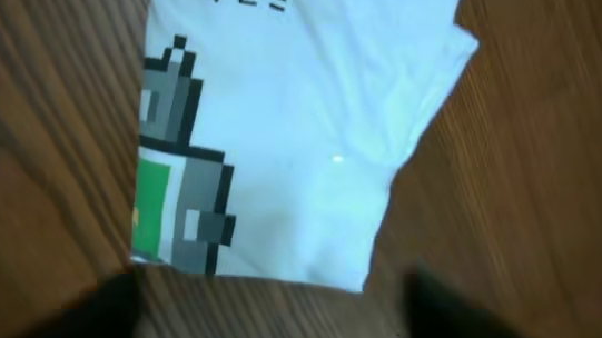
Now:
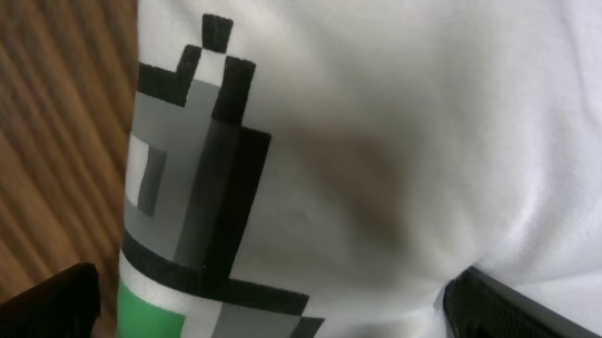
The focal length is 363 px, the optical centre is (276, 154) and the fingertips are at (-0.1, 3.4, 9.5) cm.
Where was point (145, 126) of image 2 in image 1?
[149, 82]
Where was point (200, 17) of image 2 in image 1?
[173, 36]
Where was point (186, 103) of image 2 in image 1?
[167, 71]
